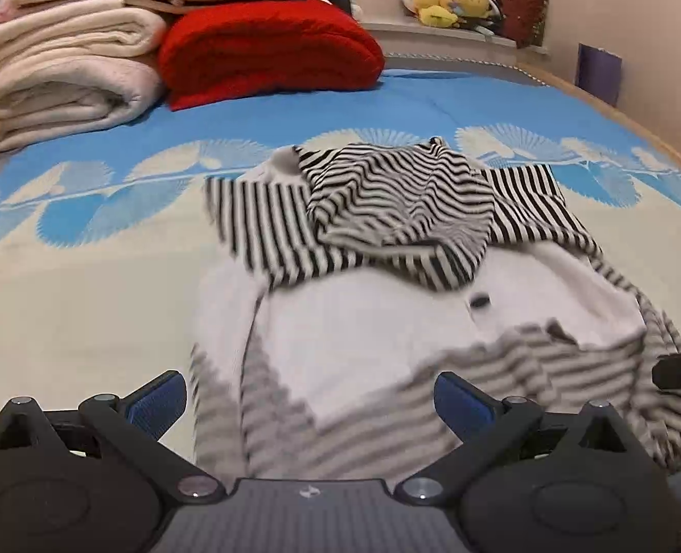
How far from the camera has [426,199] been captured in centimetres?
46.1

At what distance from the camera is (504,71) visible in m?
1.326

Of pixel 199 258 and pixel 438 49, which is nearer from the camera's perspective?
pixel 199 258

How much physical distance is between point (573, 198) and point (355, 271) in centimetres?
44.2

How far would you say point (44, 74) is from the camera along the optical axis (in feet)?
2.130

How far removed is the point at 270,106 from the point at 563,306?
2.487ft

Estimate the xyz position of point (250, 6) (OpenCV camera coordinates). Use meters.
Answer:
(-0.214, -0.684, 0.770)

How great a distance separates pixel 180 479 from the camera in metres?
0.058

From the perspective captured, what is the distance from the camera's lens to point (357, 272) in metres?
0.392

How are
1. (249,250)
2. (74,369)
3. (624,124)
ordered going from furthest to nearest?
(624,124), (249,250), (74,369)

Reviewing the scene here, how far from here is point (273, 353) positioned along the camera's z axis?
314mm

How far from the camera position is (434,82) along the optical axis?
1.050m

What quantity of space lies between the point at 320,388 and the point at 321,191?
258 millimetres

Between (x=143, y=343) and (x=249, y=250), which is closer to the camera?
(x=143, y=343)

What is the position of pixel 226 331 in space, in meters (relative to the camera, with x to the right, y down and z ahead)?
(-0.100, 0.048, 0.323)

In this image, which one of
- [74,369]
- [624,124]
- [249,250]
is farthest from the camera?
[624,124]

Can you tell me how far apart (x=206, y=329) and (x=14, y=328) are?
0.846 ft

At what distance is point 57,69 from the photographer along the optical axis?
0.653 m

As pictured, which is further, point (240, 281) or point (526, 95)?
point (526, 95)

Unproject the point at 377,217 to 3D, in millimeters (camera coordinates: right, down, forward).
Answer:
(43, -66, 431)

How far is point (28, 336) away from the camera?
317 mm

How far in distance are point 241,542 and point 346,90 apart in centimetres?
105.7
